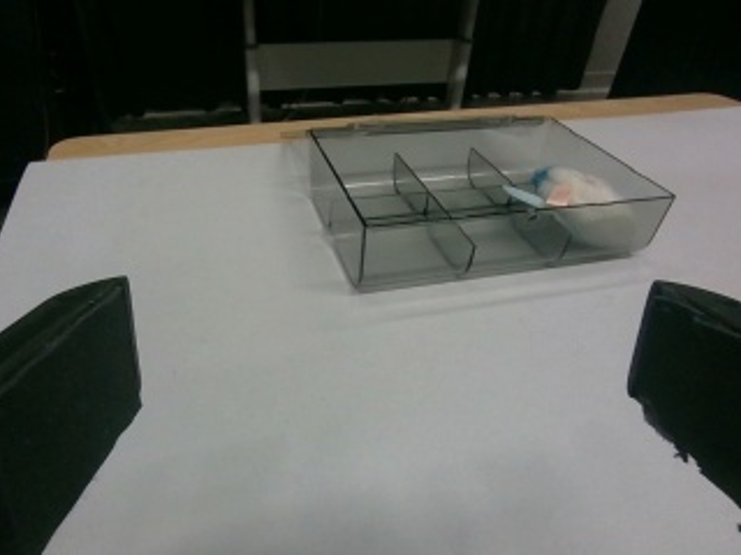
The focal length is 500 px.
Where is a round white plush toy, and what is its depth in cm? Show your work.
Pixel: (596, 216)
Opposite edges: (548, 166), (629, 248)
Size in pixels = √((629 - 548)² + (248 - 166)²) = 115 px
Actual size ≈ 6.8 cm
Distance = focal length · actual size / size in pixels = 500 · 6.8 / 115 = 29.6 cm
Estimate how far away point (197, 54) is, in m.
1.94
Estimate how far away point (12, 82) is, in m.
1.19
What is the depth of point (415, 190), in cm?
32.3
